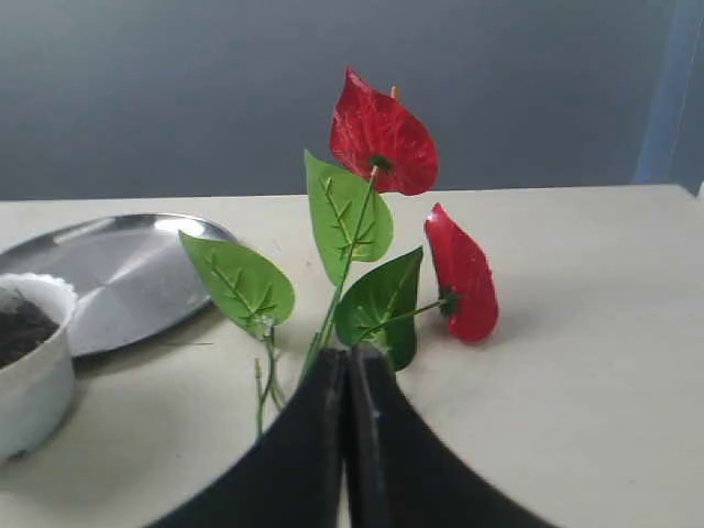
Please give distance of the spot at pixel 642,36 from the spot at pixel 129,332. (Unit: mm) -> ~816 millimeters
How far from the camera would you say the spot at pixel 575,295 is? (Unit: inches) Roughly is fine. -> ~18 inches
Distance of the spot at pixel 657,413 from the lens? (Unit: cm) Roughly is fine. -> ~35 centimeters
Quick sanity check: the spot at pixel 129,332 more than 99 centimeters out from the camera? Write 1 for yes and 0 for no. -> 0
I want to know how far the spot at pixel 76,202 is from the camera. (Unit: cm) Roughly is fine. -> ~68 centimeters
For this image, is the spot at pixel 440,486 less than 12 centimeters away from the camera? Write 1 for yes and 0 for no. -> 1
